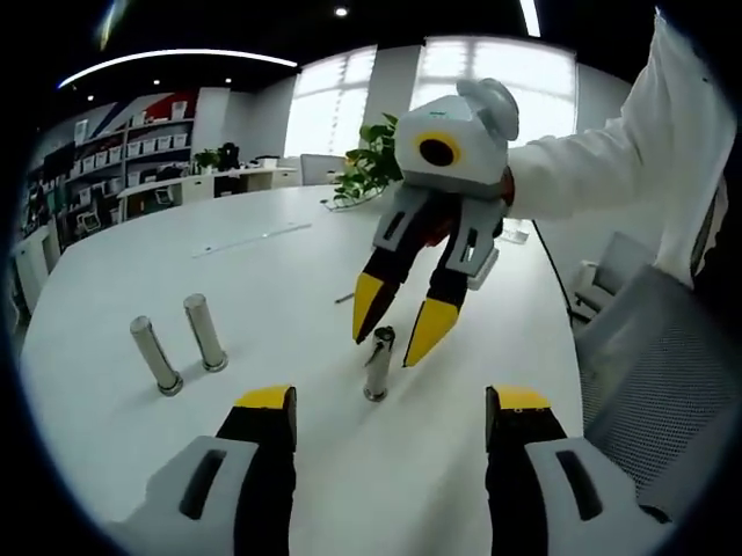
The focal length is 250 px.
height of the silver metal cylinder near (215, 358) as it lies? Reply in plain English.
Its top is 6.5 centimeters up.

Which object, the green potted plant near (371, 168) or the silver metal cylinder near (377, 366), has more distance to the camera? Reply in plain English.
The more distant is the green potted plant.

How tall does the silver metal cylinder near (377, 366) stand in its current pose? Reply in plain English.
It's 6.5 centimeters tall.

